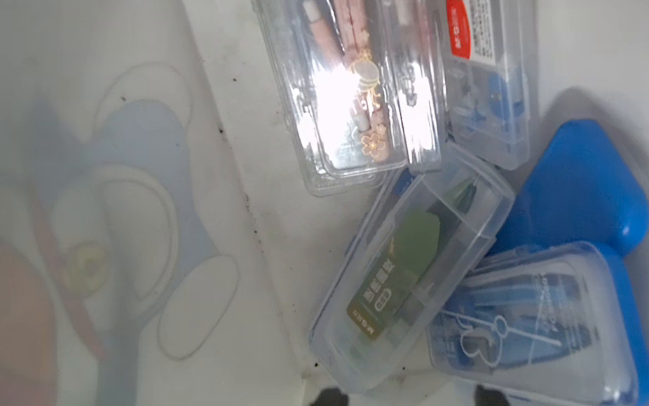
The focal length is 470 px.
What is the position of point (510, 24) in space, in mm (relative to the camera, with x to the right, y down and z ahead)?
(71, -64, 165)

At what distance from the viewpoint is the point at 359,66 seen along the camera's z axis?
201 millimetres

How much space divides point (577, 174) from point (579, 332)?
5.4cm

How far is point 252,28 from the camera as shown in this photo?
0.758 feet

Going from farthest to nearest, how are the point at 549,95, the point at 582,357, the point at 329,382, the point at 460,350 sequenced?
1. the point at 329,382
2. the point at 460,350
3. the point at 549,95
4. the point at 582,357

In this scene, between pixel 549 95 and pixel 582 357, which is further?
pixel 549 95

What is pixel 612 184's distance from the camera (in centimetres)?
15.4

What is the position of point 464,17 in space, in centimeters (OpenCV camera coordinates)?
(5.5, -6.8, 17.3)

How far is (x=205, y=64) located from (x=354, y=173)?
89mm

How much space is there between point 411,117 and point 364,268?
3.43 inches

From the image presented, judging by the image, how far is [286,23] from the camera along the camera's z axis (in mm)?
204

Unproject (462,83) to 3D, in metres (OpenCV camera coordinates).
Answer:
(0.060, -0.048, 0.192)

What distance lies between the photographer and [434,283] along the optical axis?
225 millimetres

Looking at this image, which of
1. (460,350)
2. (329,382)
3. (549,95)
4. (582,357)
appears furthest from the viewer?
(329,382)

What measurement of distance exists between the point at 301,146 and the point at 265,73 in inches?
1.58

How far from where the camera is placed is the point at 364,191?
0.263 metres

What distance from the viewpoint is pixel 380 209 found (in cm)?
24.1

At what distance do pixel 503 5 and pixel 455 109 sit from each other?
5.1 cm

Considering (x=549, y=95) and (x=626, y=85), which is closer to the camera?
(x=626, y=85)

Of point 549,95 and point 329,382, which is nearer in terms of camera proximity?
point 549,95

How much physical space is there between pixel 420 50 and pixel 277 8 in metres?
0.063

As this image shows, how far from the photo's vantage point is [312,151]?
9.31 inches

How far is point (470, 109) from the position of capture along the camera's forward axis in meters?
0.194
